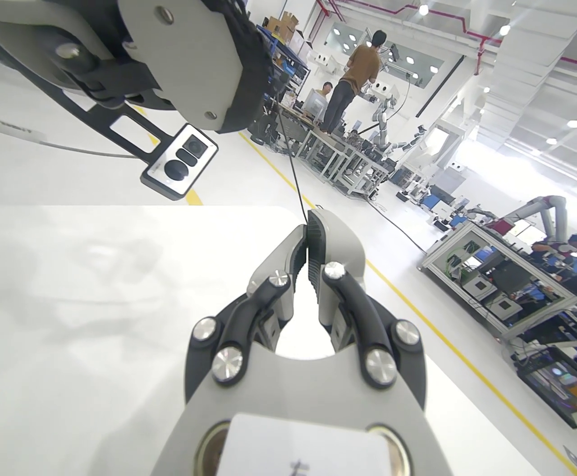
Question: camera distance: pixel (x=515, y=151) less than pixel (x=341, y=88)?
Answer: No.

Question: Compare the depth of pixel (x=543, y=136) and pixel (x=528, y=248). Which is farther? Reply in plain English.
Answer: That's pixel (x=543, y=136).

Question: Which is further off, pixel (x=380, y=223) or pixel (x=468, y=401)? Reply in plain English.
Answer: Pixel (x=380, y=223) lies farther out.

Question: Give the depth of pixel (x=220, y=144) relative to the camera. Reply in plain English.
Answer: Around 2.56 m.

Question: How far is pixel (x=380, y=223) from pixel (x=543, y=136)? Reply in plain English.
Answer: Estimated: 4.51 m.

Question: How far apart are pixel (x=341, y=88) and pixel (x=220, y=144) in real space, point to point? Reply in plain English.
Answer: Straight line: 2.20 m.

Question: Judging from the image, how far is pixel (x=515, y=151) from pixel (x=468, y=401)? Reply in plain English.
Answer: Looks like 7.14 m.

